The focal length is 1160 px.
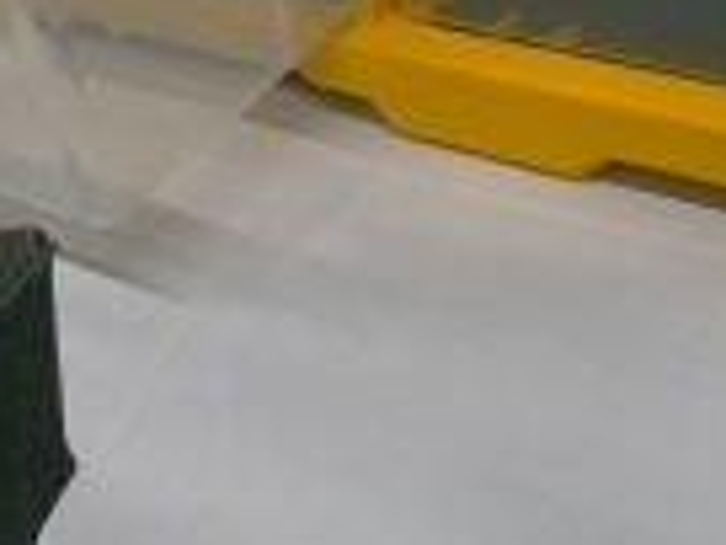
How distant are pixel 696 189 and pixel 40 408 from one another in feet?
0.654

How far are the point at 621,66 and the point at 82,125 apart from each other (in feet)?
0.390

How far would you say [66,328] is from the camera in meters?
0.249

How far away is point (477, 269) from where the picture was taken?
251mm

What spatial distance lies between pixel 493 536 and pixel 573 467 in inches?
0.84

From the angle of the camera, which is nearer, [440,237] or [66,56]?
[66,56]

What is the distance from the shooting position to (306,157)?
11.45 inches

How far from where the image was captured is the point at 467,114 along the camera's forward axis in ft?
0.902

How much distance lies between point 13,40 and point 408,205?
0.100 metres

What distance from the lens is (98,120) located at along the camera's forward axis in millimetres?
226

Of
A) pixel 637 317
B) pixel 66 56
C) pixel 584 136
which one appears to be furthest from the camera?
pixel 584 136

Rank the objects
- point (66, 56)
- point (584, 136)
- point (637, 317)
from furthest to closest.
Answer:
point (584, 136) → point (637, 317) → point (66, 56)

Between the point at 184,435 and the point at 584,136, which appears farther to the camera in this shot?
the point at 584,136

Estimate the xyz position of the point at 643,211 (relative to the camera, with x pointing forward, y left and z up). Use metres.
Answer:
(0.261, -0.063, 0.014)

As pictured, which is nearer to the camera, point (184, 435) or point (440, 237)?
point (184, 435)

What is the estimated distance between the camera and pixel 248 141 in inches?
11.77

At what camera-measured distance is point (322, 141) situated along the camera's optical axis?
0.296 meters

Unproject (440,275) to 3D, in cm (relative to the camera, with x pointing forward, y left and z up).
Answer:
(25.1, -1.7, -0.1)

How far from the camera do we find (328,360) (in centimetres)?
23.4

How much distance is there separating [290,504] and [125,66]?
0.297 feet

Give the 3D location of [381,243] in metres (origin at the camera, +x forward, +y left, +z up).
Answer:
(0.262, -0.004, 0.007)

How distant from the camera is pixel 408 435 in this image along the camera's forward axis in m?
0.216

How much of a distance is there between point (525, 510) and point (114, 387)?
0.086 m
